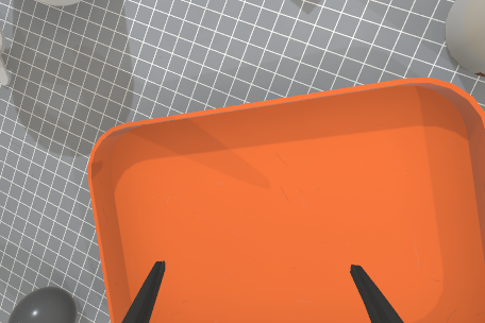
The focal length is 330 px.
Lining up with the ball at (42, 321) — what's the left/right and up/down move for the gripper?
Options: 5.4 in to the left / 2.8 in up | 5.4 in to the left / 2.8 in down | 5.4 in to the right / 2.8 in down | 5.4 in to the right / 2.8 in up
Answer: 5.4 in to the left / 2.8 in down
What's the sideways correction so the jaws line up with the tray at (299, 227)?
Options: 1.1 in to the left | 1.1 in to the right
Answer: 1.1 in to the right
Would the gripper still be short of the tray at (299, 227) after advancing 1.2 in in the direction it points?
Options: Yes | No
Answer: Yes
